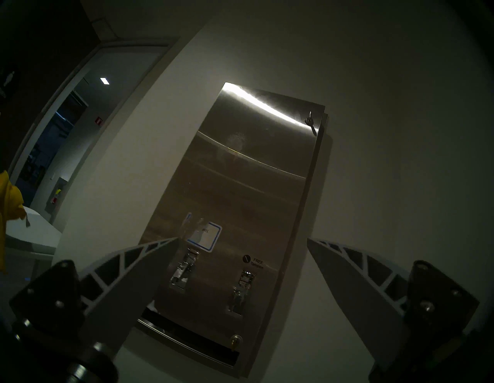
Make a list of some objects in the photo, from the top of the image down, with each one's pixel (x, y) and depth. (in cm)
- ceiling light: [235, 89], 53.2 cm
- stainless steel dispenser: [245, 174], 43.4 cm

